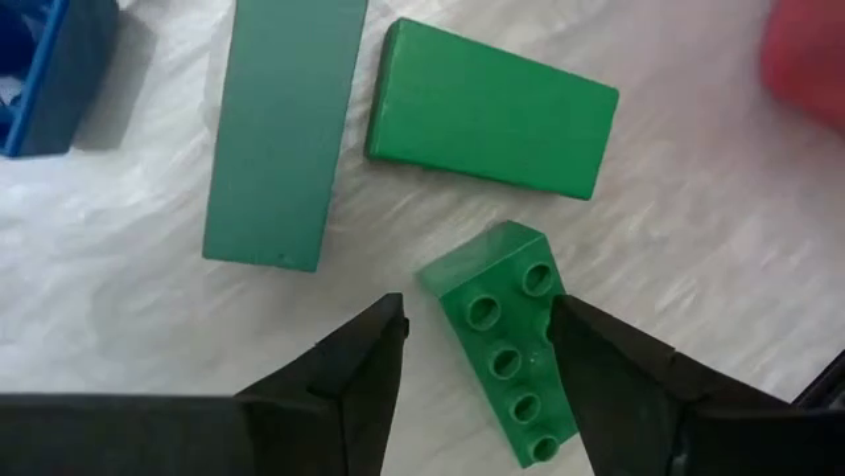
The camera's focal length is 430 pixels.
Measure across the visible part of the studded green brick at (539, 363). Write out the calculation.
True span ≈ 6.5 cm
Edge pixels: (472, 239), (576, 431)
Span in the image = √((576 - 472)² + (431 - 239)²) = 218 px
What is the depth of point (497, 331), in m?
0.11
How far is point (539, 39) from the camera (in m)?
0.12
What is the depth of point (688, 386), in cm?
6.1
